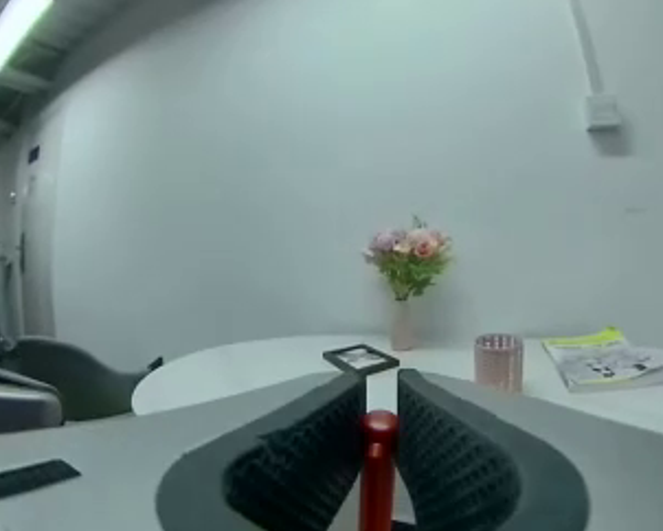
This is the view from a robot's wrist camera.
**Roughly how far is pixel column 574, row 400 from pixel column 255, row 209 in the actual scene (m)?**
1.077

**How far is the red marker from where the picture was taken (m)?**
0.107

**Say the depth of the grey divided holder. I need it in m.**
Not in view

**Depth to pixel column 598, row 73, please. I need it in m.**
0.658

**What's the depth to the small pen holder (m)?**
0.506

